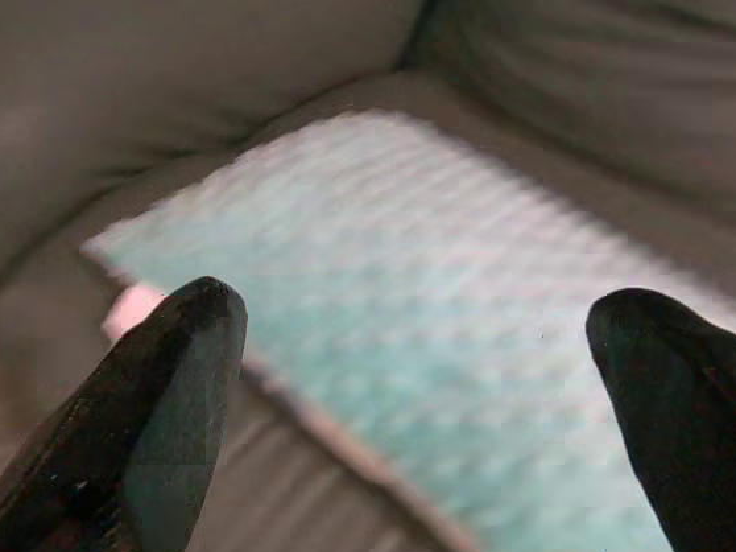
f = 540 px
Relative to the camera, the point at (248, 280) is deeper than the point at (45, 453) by 20 centimeters.
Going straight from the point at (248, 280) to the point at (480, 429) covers 13 centimeters.
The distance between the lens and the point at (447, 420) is 21 centimeters.
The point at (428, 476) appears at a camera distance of 21 centimeters.
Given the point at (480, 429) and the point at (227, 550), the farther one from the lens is the point at (227, 550).
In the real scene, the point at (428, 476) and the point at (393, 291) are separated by 8 centimeters, point to point.
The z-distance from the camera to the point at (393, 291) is 24 centimeters.
